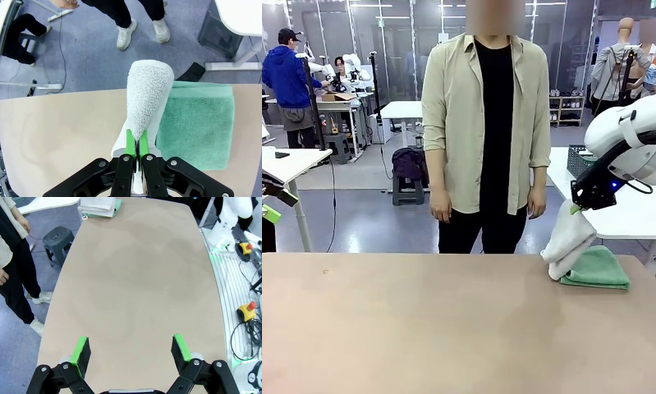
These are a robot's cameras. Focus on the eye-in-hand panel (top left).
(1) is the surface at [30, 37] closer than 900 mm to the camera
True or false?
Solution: False.
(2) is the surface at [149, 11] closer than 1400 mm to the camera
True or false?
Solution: True.
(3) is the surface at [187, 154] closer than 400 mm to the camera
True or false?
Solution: True.
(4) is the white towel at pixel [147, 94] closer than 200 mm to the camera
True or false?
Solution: True.
